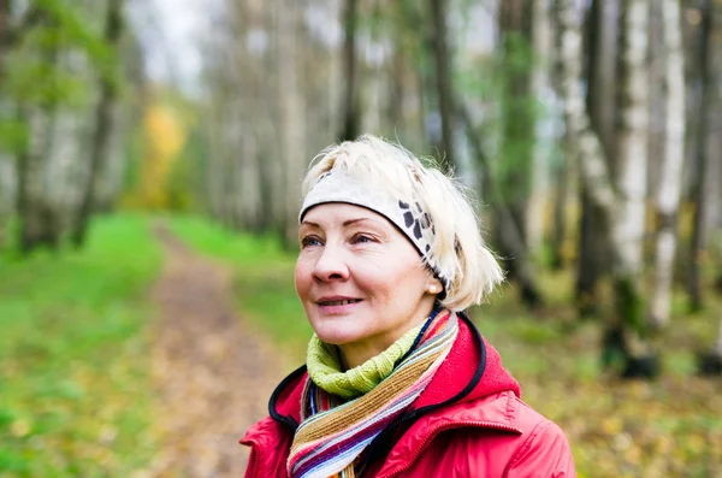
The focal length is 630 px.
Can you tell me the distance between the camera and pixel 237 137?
113 ft

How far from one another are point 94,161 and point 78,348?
12.1m

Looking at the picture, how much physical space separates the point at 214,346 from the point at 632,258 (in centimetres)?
659

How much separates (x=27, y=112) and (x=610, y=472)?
1806 cm

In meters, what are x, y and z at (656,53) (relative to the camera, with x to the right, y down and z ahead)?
(6.83, -4.28, 14.59)

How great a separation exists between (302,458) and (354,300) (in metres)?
0.46

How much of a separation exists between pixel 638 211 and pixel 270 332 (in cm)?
643

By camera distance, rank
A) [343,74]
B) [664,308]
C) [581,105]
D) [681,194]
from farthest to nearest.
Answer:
[681,194], [343,74], [664,308], [581,105]

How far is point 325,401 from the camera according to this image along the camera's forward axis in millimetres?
1836

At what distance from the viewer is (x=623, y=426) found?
20.4 ft

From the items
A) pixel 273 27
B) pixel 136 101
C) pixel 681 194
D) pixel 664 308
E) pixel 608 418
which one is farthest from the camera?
pixel 136 101

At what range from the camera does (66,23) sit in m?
10.6

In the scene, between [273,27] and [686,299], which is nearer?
[686,299]

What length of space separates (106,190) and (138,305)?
32.8m

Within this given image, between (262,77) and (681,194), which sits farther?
(262,77)

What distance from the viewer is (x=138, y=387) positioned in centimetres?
793

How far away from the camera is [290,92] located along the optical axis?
2239 centimetres

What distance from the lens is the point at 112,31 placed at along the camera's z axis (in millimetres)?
18562

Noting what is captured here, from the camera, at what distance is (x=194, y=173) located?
6456 cm

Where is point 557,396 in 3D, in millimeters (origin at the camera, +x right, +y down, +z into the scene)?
(2277, 1824, 7305)

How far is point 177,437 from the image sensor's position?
21.2 feet

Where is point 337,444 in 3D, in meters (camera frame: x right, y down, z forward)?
(-0.06, 0.55, 1.70)

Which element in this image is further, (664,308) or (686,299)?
(686,299)
